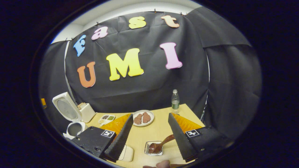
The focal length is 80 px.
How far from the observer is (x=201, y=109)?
0.794 meters

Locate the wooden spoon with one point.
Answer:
(160, 144)

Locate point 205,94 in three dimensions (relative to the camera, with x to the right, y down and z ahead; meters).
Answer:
(0.683, 0.120, 0.747)

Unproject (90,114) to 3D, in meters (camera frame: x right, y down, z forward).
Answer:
(-0.635, 0.346, 0.552)

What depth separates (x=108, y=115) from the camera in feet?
2.016

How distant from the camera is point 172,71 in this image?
70.1 centimetres

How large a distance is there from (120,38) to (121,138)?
916 mm

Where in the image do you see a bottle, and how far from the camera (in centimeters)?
(175, 100), 50.4 centimeters

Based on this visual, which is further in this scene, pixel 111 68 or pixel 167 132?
pixel 111 68

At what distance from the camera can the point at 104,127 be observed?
0.077 m

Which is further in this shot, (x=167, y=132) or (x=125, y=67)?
(x=125, y=67)

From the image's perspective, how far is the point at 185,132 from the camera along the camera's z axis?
0.067 m

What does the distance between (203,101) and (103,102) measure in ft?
3.995

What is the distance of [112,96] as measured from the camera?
720mm

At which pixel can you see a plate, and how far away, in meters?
[142,118], 0.535 meters

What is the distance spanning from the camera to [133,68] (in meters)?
0.702

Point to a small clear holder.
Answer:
(147, 152)

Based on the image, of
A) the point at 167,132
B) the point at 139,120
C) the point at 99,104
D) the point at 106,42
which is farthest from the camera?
the point at 99,104

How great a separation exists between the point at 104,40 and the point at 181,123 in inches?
39.93

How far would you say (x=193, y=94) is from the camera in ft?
2.439

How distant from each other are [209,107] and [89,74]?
1.533 meters
